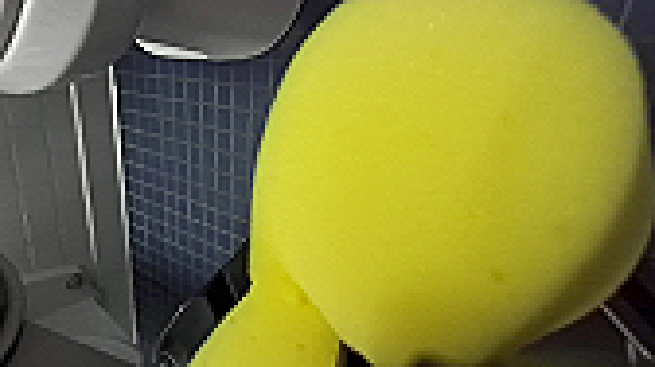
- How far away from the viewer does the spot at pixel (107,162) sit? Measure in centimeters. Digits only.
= 102.9
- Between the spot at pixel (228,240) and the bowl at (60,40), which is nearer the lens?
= bowl at (60,40)
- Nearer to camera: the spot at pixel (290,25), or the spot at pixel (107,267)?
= spot at pixel (290,25)
